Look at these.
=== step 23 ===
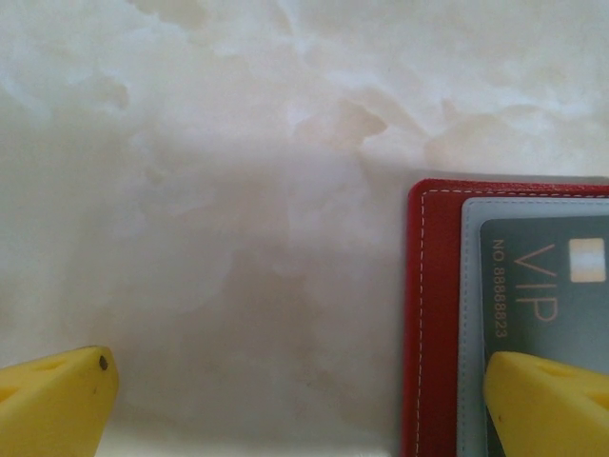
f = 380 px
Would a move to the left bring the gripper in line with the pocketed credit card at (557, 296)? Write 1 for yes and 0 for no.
0

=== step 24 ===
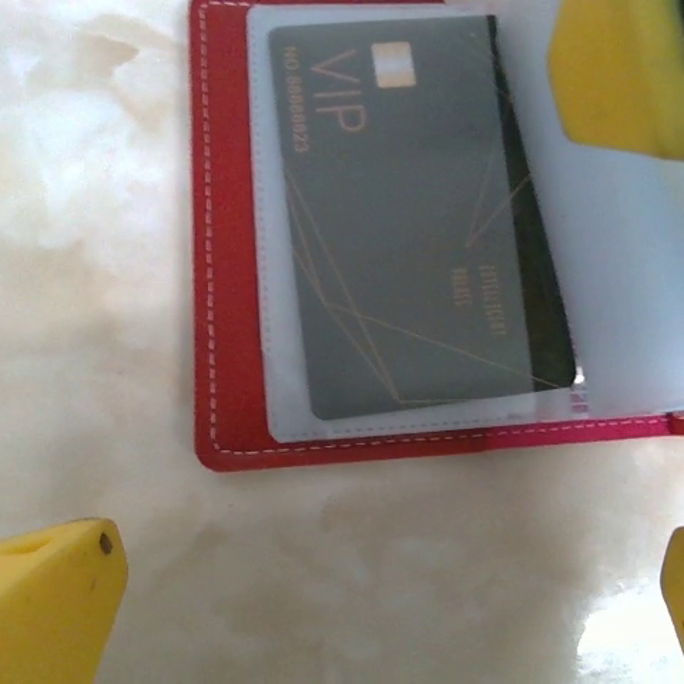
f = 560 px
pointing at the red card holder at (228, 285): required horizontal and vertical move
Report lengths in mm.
33 mm left, 33 mm up

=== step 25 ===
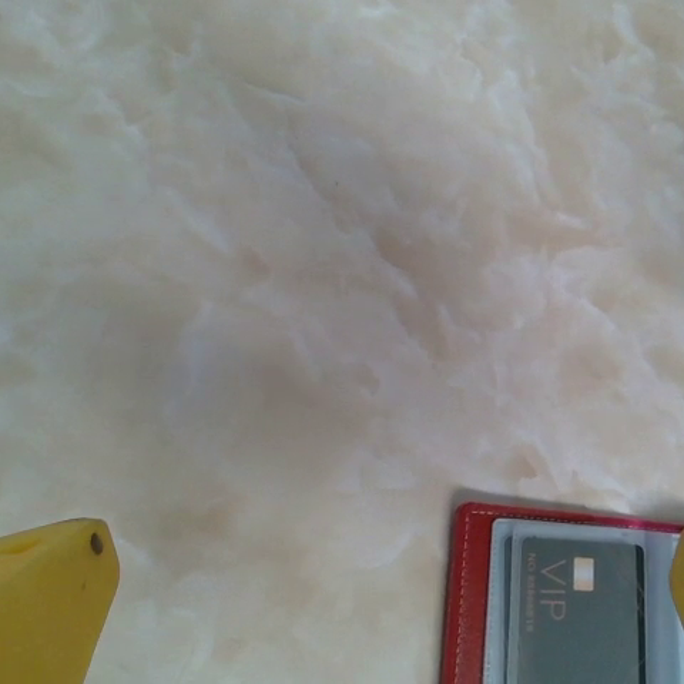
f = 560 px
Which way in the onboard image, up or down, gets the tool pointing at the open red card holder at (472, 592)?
down

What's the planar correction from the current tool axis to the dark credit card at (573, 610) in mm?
63 mm right, 98 mm down

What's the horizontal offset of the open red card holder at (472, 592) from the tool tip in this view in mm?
27 mm right

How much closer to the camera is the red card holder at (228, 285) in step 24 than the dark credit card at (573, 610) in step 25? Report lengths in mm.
83 mm

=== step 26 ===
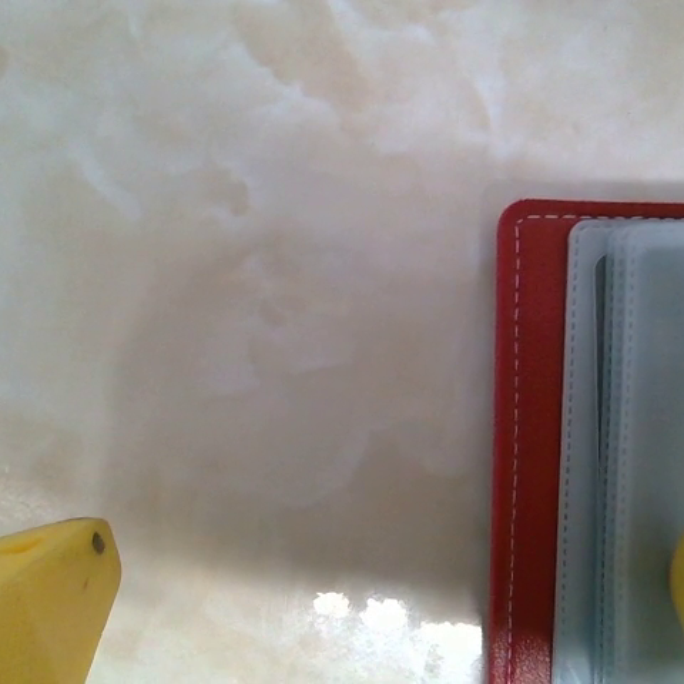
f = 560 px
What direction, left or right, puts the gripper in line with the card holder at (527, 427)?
right

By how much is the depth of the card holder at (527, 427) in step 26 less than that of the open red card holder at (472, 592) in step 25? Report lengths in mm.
88 mm

